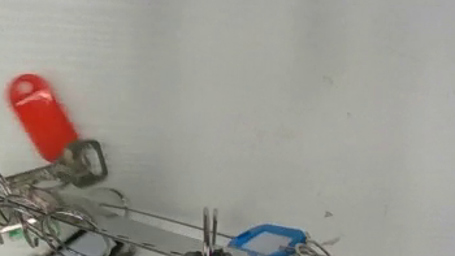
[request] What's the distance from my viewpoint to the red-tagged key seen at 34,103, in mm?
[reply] Around 288 millimeters.
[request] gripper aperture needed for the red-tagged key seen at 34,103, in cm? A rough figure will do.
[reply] Best guess: 2 centimeters.
